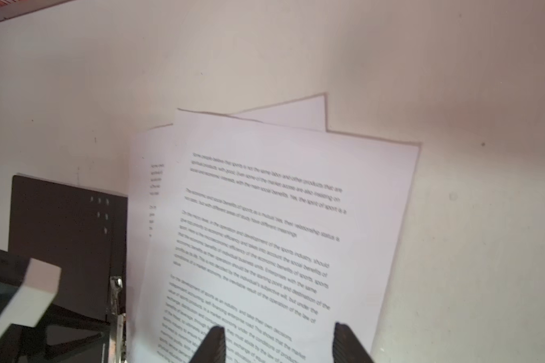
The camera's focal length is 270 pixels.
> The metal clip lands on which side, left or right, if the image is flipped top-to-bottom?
left
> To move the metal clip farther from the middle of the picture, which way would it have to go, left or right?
left
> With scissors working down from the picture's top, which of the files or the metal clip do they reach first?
the files
